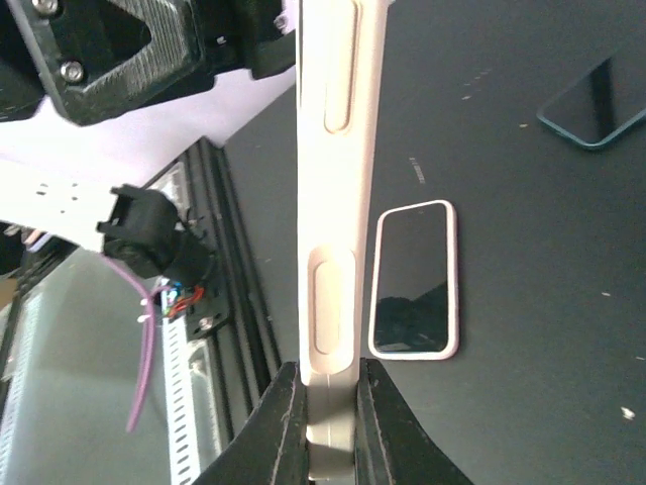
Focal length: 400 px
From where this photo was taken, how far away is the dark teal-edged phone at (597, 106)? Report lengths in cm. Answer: About 34.4 centimetres
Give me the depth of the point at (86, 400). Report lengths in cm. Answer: About 55.2 centimetres
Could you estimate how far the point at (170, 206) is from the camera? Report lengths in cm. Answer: About 45.1 centimetres
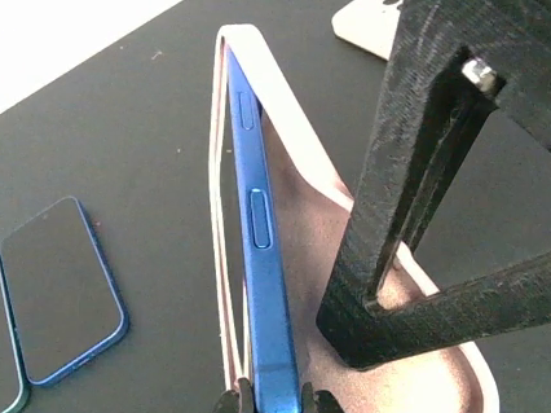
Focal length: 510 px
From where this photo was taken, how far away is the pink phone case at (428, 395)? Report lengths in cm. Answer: About 10.8 centimetres
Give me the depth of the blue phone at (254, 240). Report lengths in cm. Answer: About 10.7 centimetres
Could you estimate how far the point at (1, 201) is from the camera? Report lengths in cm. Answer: About 44.5 centimetres
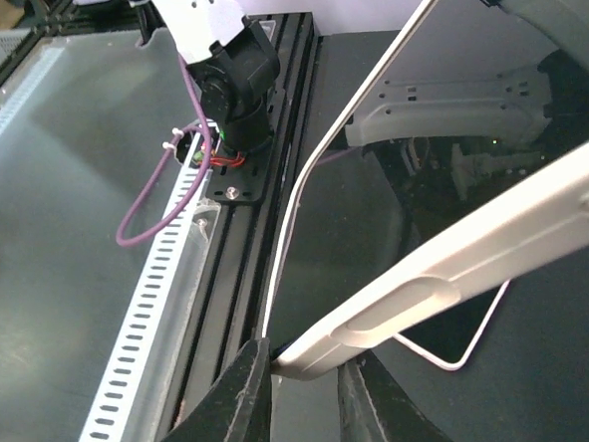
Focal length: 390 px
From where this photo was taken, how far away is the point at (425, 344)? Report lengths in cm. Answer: About 33.3 centimetres
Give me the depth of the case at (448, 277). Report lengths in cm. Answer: About 5.5 centimetres
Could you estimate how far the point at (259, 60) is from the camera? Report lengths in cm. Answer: About 39.6 centimetres
